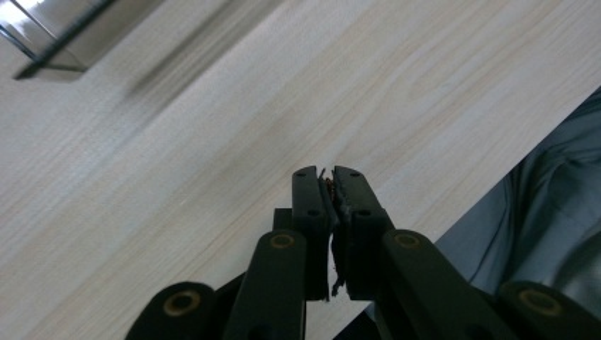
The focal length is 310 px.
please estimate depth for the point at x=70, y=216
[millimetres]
128 millimetres

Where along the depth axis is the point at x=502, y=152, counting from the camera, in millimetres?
158 millimetres

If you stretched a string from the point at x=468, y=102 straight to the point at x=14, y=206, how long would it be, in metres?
0.207 metres

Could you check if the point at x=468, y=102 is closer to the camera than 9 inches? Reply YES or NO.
YES

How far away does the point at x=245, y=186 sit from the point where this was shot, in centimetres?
13.9 centimetres

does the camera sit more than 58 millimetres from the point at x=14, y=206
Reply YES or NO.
YES

